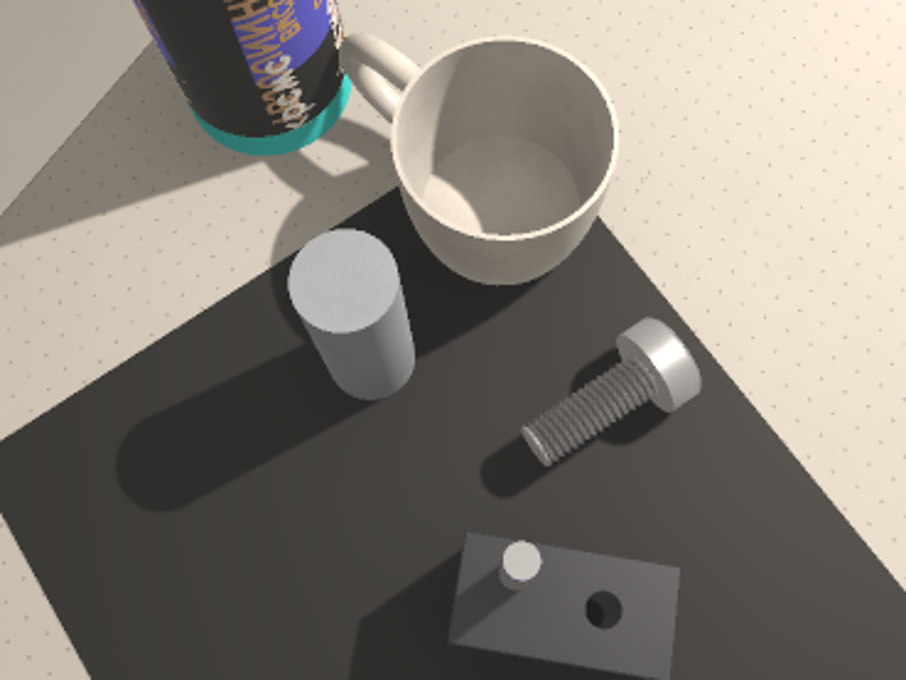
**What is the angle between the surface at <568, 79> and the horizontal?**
89°

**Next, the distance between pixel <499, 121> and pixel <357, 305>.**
0.124 meters

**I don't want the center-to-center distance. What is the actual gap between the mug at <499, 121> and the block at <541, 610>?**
0.085 meters

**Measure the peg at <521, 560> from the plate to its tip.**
0.045 meters

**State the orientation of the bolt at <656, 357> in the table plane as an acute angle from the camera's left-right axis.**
33°

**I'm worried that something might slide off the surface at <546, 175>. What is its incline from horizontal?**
0°

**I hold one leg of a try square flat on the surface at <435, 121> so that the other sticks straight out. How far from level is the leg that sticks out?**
6°

